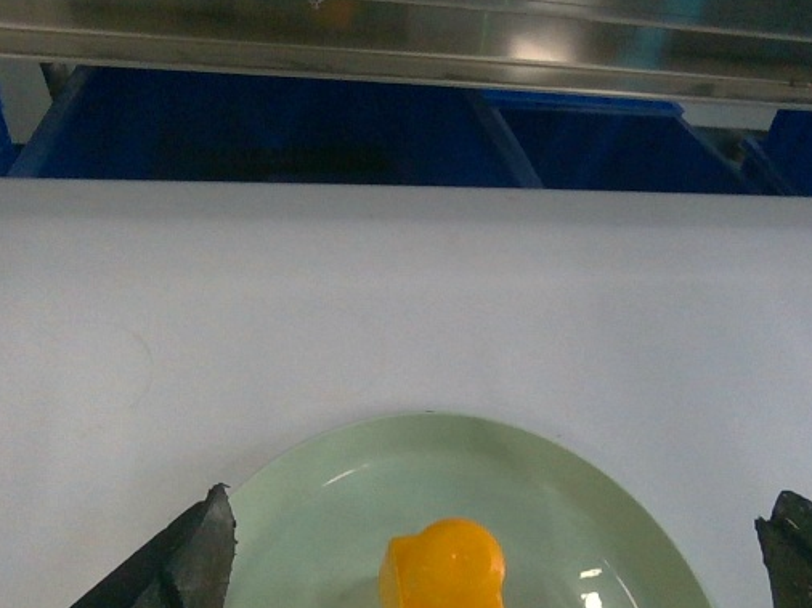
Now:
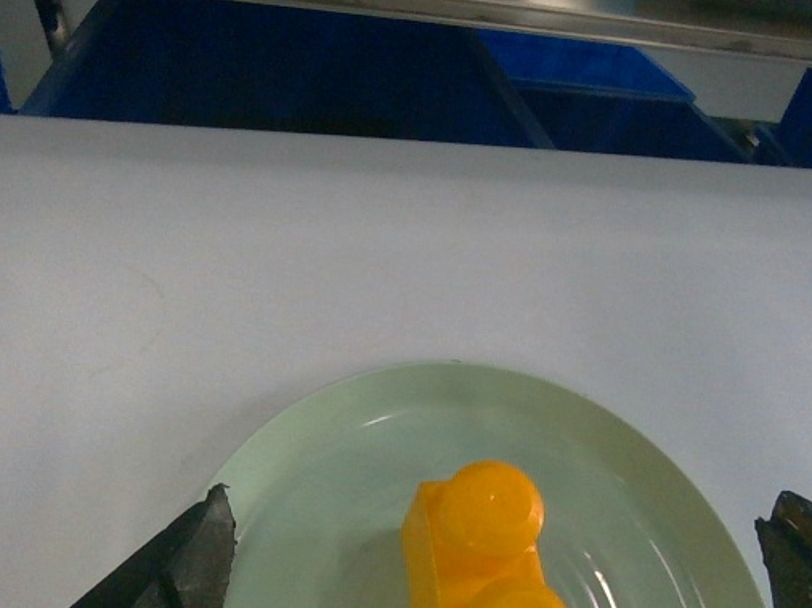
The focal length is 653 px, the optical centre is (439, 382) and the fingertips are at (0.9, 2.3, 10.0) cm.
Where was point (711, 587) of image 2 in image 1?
out of view
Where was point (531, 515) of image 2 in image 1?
[493, 571]
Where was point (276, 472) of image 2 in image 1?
[258, 525]
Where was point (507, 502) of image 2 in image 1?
[468, 561]
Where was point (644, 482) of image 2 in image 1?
[616, 525]
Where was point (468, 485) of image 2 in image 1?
[433, 543]
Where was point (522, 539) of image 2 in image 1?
[483, 594]
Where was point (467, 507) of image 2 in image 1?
[432, 565]
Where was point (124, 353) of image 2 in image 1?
[113, 411]
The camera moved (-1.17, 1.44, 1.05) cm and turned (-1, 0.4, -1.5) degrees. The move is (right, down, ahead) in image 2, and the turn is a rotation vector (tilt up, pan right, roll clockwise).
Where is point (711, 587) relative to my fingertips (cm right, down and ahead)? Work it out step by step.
Match in image 1: out of view, so can't triangulate
Estimated depth ≈ 21.3 cm
Right of the camera = (x − centre x) × depth / focal length = (711 − 439) × 21.3 / 653 = 8.9 cm
Down from the camera = (y − centre y) × depth / focal length = (587 − 382) × 21.3 / 653 = 6.7 cm
Offset = (right, down, depth) − fingertips = (8.9, 6.7, 21.3) − (0.9, 2.3, 10.0) = (8.0, 4.4, 11.3) cm
Would the fingertips close on that exact spot? no
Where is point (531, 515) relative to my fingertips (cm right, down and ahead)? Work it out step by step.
Match in image 1: (493, 571)
Lens distortion: small
Corrected for the turn = (493, 571) rotated by (1, -0.4, 1.5) degrees = (483, 560)
Shift in x = 483 − 531 = -48 px
Pixels from centre = 483 − 439 = 44 px
Depth = (focal length × move right − pixels from centre × move ahead) / shift = (653 × (-1.17) − 44 × 1.05) / (-48) = (-764.01 − 46.2) / (-48) = -810.21 / (-48) = 16.9 cm
Right of the camera = (x − centre x) × depth / focal length = (531 − 439) × 16.9 / 653 = 2.4 cm
Down from the camera = (y − centre y) × depth / focal length = (515 − 382) × 16.9 / 653 = 3.4 cm
Offset = (right, down, depth) − fingertips = (2.4, 3.4, 16.9) − (0.9, 2.3, 10.0) = (1.5, 1.1, 6.9) cm
Would the fingertips close on that exact spot? no
